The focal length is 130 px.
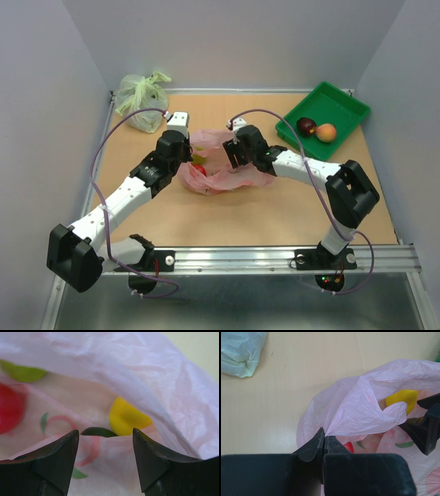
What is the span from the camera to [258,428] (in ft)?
1.068

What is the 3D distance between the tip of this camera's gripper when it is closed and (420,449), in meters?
0.174

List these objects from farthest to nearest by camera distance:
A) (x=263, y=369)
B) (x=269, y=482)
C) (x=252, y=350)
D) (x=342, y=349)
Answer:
(x=342, y=349) > (x=263, y=369) > (x=252, y=350) > (x=269, y=482)

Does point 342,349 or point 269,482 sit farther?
point 342,349

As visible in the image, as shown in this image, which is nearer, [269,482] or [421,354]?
[269,482]

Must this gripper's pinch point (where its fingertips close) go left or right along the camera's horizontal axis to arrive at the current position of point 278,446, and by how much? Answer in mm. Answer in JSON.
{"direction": "left", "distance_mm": 121}

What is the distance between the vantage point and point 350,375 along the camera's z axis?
0.373 m

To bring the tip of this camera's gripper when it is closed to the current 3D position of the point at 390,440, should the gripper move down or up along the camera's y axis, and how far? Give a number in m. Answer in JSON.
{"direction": "down", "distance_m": 0.035}

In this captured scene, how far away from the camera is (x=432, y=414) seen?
150 millimetres

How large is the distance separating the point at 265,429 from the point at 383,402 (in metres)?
0.304

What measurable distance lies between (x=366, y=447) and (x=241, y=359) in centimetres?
37.4

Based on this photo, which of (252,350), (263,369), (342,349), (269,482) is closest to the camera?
(269,482)

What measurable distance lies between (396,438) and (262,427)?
1.011ft

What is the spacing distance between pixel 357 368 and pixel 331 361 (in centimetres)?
7.7

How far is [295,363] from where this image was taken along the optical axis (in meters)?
0.371

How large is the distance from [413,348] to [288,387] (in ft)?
1.294

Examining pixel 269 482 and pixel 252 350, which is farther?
pixel 252 350

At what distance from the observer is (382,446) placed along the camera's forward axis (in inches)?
11.34

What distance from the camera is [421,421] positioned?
19.1 cm

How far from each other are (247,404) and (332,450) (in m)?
0.336

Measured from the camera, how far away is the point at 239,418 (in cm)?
32.8

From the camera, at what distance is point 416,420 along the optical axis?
208mm

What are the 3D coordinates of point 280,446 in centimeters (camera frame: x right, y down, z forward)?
(-12.3, 7.3, 31.9)

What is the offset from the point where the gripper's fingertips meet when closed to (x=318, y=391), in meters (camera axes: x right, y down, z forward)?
(-0.027, -0.081, 0.207)

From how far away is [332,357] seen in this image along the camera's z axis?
1.255ft

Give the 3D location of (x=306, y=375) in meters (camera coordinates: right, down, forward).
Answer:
(-0.067, -0.109, 0.365)

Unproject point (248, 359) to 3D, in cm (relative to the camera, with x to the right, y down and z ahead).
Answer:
(-20.7, -14.1, 33.0)
